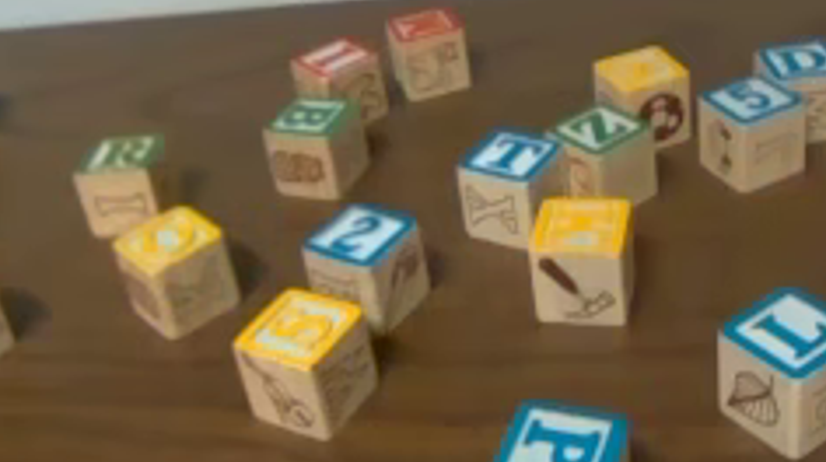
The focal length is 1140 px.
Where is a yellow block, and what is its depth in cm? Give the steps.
Pixel: (582, 225)
Opposite edges: (537, 227), (628, 227)
Apparent span = 628 - 537 = 91 px
Physical span ≈ 2.9 cm
Depth = focal length · physical span / apparent span = 1140 · 2.9 / 91 = 36.3 cm
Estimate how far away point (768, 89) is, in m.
0.435
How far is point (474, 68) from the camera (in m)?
0.549
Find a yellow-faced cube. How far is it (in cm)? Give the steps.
Pixel: (302, 348)
Opposite edges: (240, 340), (373, 384)
Apparent span = √((373 - 240)² + (384 - 340)²) = 140 px
Physical span ≈ 4.3 cm
Depth = focal length · physical span / apparent span = 1140 · 4.3 / 140 = 35.0 cm
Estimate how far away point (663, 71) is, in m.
0.456
